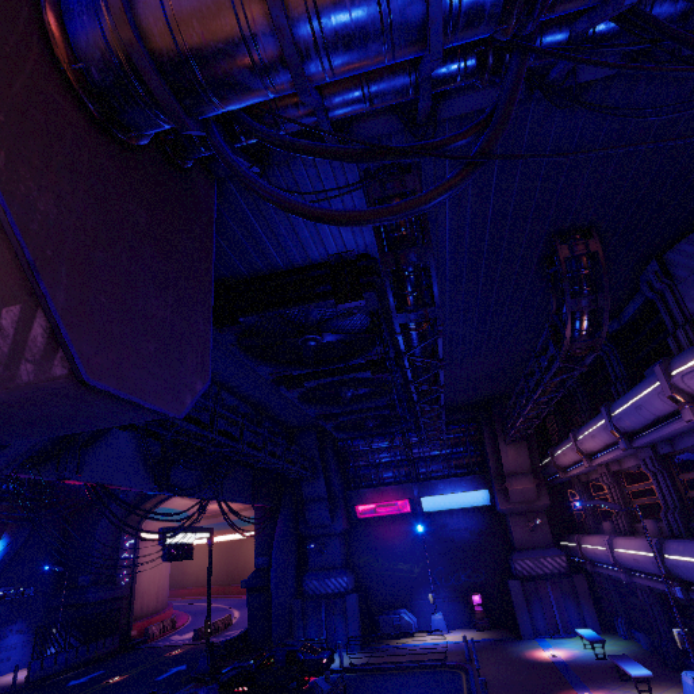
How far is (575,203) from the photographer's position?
35.4ft

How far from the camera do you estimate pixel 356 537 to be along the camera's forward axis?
102ft

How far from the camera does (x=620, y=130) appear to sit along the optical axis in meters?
8.83

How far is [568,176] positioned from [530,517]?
22679mm

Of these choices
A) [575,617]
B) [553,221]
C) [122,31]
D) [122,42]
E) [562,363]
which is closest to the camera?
[122,31]

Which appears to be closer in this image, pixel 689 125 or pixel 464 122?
pixel 464 122

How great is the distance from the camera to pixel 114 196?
5070 mm

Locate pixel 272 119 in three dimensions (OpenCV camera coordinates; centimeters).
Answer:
(-111, -336, 627)

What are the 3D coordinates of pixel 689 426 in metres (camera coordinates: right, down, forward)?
(9.95, 2.30, 12.91)

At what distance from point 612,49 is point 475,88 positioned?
2331mm

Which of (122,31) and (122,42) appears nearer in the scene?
(122,31)

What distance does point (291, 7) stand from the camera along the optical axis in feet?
14.0

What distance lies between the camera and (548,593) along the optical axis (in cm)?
2438

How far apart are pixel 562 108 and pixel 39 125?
673cm

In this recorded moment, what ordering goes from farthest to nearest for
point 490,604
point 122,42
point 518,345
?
1. point 490,604
2. point 518,345
3. point 122,42

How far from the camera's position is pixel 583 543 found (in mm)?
23164

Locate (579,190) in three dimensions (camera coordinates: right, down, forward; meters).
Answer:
(5.55, -3.77, 10.35)

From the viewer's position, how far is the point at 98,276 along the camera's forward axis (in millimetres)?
4566

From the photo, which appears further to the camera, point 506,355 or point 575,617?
point 575,617

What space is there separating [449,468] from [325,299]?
22.5 metres

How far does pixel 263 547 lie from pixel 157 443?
16.1 meters

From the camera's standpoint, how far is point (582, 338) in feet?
41.2

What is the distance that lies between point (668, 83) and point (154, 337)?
9921mm
